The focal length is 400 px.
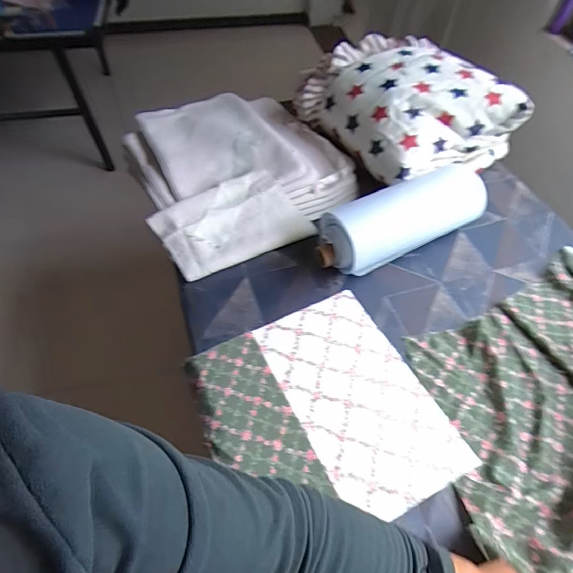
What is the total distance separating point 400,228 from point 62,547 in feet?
2.649

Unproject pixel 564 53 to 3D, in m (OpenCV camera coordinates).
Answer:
(0.810, -0.681, 1.180)

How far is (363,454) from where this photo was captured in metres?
0.614

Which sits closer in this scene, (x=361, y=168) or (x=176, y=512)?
(x=176, y=512)

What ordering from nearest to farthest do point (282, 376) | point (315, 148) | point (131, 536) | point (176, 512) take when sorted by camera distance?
1. point (131, 536)
2. point (176, 512)
3. point (282, 376)
4. point (315, 148)

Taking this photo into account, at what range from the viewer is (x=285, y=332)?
2.440ft

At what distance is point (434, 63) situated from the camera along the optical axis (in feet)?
3.163

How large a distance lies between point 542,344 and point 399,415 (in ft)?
1.016

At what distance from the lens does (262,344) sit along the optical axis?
72.5cm

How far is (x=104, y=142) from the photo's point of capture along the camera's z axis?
6.883 ft

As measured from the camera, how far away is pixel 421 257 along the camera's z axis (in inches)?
33.55

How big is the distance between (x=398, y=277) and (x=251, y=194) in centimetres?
37.1

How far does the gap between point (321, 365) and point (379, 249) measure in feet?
0.930

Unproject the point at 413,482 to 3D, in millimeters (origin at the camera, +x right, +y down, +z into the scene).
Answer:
(186, 287, 592)

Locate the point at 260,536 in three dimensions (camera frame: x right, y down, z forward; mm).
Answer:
(-17, 164, 267)

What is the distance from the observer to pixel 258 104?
1175 millimetres

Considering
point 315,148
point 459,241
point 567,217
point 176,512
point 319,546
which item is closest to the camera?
point 176,512

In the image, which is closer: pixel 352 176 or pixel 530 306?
pixel 530 306

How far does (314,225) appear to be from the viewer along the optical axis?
90.6 cm

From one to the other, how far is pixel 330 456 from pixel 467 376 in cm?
27.8

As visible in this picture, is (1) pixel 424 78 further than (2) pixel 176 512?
Yes

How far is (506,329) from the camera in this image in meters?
0.751

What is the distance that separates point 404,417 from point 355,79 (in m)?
0.771
